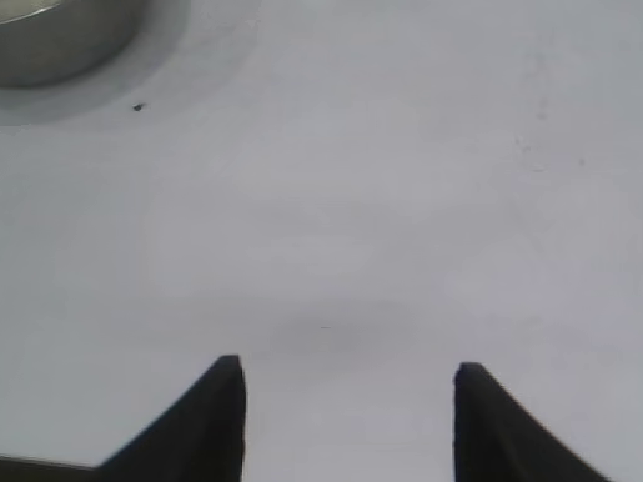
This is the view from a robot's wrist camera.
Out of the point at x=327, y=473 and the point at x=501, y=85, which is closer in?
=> The point at x=327, y=473
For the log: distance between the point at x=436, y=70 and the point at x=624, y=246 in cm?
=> 15.9 cm
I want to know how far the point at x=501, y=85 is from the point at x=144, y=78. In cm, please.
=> 22.8 cm
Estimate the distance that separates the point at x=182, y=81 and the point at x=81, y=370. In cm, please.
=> 19.1 cm
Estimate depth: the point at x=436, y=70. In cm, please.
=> 40.8 cm
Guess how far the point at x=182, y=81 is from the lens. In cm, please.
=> 41.8 cm
